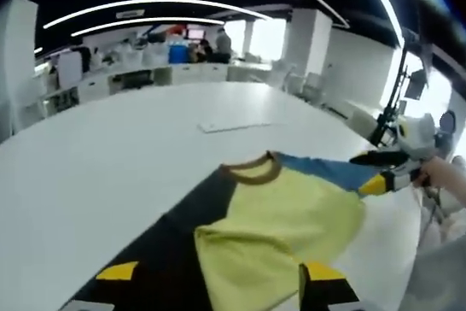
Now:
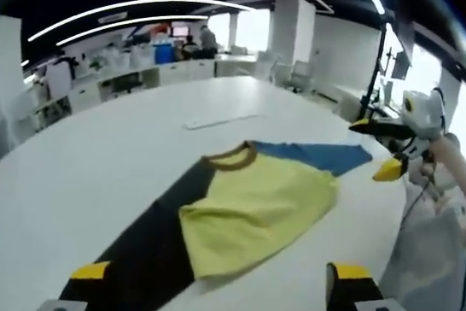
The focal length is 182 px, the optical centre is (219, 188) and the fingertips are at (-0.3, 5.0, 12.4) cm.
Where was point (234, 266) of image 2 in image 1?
[258, 305]
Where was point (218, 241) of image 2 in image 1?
[240, 272]
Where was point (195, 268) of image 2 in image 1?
[214, 305]
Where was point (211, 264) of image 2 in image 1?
[233, 302]
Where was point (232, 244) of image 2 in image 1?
[257, 276]
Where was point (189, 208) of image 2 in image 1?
[206, 229]
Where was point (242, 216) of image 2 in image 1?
[268, 242]
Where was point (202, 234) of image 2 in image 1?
[222, 263]
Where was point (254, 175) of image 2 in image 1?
[279, 192]
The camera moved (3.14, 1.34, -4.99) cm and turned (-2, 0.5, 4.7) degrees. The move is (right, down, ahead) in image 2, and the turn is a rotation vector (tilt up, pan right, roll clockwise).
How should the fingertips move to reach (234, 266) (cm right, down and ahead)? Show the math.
Same point in image 1: (258, 305)
Lens distortion: too large to triangulate
Depth by eye ≈ 21.3 cm
Right of the camera ≈ 1.9 cm
Down from the camera ≈ 9.9 cm
From the fingertips = (right, down, depth) - fingertips = (1.9, 9.9, 21.3) - (-0.3, 5.0, 12.4) = (2.2, 4.9, 8.9) cm
Between the fingers? no
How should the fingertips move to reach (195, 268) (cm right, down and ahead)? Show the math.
Same point in image 1: (214, 305)
Lens distortion: too large to triangulate
Depth by eye ≈ 19.5 cm
Right of the camera ≈ -2.8 cm
Down from the camera ≈ 9.3 cm
From the fingertips = (right, down, depth) - fingertips = (-2.8, 9.3, 19.5) - (-0.3, 5.0, 12.4) = (-2.5, 4.3, 7.1) cm
Between the fingers? no
